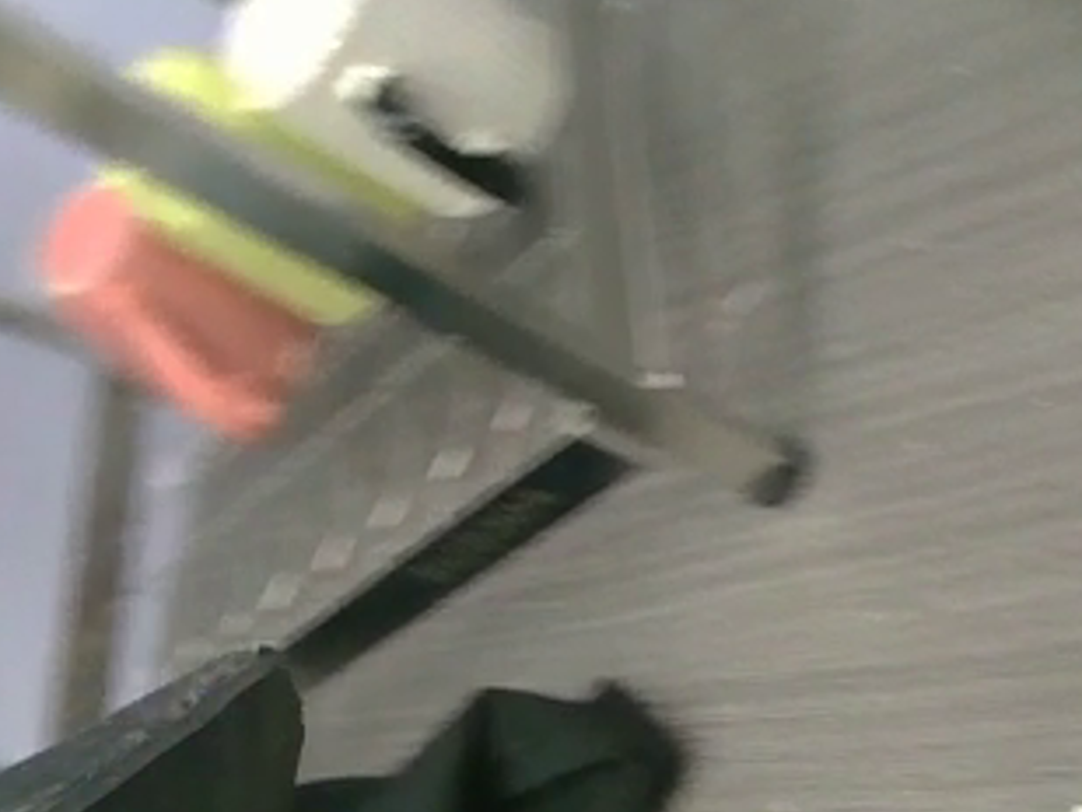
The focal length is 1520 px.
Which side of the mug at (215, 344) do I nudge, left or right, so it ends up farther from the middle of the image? right
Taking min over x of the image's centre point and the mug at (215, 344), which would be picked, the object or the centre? the object
